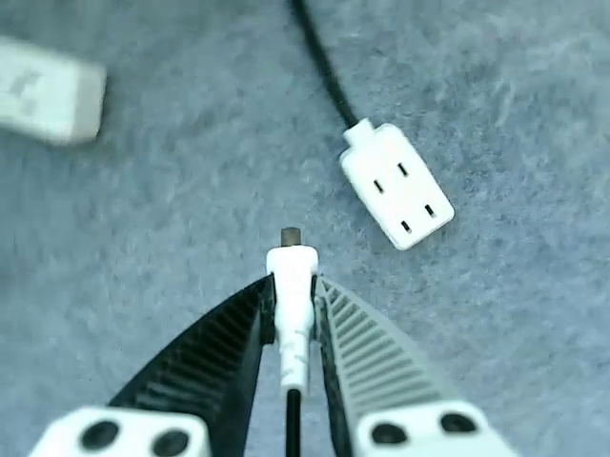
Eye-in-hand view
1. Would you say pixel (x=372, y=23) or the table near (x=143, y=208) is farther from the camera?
The table near (x=143, y=208) is further away.
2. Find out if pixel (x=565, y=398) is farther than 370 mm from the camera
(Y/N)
N
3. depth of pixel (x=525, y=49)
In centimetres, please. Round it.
Pixel (x=525, y=49) sits about 18 cm away.
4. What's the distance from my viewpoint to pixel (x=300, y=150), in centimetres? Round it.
It's about 19 cm away.
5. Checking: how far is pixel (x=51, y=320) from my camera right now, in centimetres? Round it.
Looks like 23 cm.
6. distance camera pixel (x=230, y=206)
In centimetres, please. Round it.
Roughly 21 cm.
